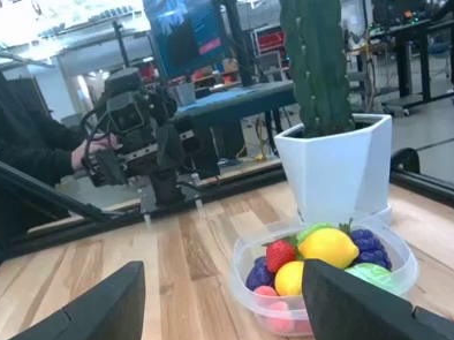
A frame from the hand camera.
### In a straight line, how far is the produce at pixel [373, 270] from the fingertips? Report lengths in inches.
10.8 in

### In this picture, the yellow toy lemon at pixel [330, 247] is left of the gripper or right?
right

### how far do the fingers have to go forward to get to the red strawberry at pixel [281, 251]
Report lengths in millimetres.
256 mm

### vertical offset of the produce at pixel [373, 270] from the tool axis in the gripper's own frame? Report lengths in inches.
4.4 in down

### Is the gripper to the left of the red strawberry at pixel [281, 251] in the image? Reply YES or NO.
YES

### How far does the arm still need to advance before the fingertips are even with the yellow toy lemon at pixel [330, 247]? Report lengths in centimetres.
22.5 cm

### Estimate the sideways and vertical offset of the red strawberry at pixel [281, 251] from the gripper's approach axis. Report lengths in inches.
3.4 in to the right; 4.8 in down

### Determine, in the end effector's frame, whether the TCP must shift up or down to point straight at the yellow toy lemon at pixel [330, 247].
down

